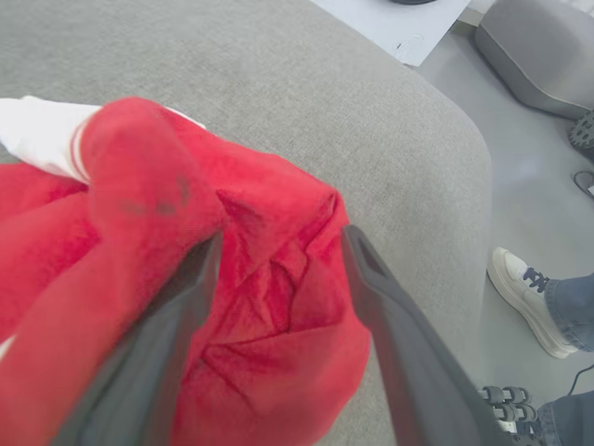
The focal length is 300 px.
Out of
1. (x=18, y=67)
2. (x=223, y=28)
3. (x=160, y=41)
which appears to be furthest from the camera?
(x=223, y=28)

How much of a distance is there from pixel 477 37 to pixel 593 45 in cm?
50.6

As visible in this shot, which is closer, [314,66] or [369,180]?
[369,180]

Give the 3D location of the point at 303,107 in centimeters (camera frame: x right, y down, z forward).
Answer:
(0.5, -9.7, 25.2)

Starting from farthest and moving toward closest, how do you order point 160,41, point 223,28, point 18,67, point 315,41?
point 315,41
point 223,28
point 160,41
point 18,67

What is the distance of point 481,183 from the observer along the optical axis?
32.1 centimetres

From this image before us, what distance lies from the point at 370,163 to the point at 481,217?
0.130 m

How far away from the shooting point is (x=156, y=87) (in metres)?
0.199

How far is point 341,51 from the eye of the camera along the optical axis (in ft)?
1.119

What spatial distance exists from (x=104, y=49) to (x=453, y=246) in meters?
0.306

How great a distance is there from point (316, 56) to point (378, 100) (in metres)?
0.080

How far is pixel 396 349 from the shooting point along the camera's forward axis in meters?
0.065

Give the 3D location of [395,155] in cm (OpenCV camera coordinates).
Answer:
(8.9, -6.2, 27.5)

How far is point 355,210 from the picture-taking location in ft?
0.719

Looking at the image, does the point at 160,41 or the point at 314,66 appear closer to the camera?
the point at 160,41

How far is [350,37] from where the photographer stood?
1.232 feet

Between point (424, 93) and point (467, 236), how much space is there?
0.677 feet

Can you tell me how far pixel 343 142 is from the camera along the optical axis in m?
0.251

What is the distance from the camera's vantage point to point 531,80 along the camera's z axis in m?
1.351

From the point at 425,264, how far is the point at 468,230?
76 mm

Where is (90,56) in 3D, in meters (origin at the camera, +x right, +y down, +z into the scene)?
(-0.141, -0.114, 0.194)

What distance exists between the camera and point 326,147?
23.8 centimetres

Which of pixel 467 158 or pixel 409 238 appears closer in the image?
pixel 409 238
